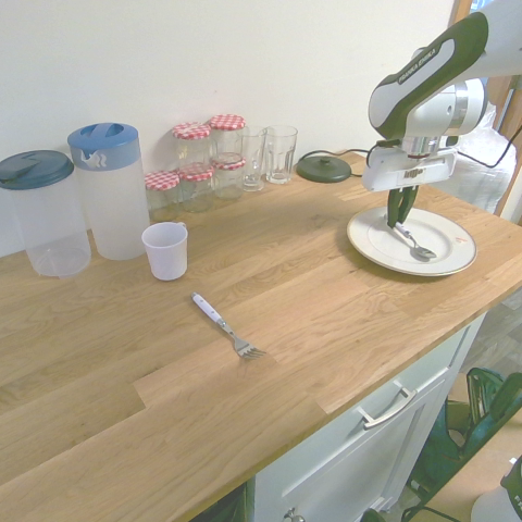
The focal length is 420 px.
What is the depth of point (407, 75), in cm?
60.2
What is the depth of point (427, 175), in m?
0.849
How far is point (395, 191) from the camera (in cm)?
85.4
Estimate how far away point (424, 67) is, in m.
0.568
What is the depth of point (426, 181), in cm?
85.6
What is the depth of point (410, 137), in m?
0.691
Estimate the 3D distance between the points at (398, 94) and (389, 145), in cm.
17.9
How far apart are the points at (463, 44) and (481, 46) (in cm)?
2.0
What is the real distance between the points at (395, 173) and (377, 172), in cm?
4.2
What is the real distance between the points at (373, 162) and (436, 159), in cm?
14.5
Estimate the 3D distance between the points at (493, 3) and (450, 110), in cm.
18.1
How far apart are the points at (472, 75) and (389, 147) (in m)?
0.274
